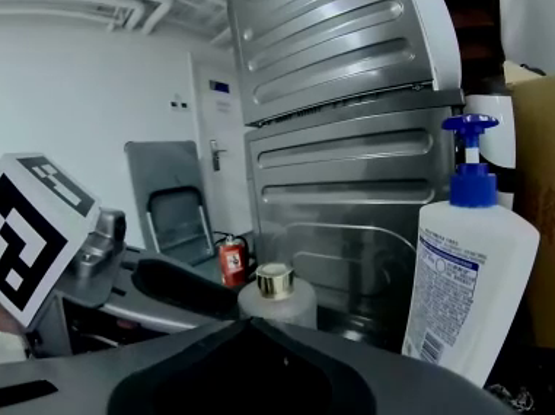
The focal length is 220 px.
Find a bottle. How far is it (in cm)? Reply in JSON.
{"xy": [276, 297], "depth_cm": 16.2}
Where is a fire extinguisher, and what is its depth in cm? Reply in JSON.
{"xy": [233, 248], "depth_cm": 98.6}
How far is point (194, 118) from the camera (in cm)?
206.1
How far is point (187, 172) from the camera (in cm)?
182.1
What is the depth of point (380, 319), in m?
0.437
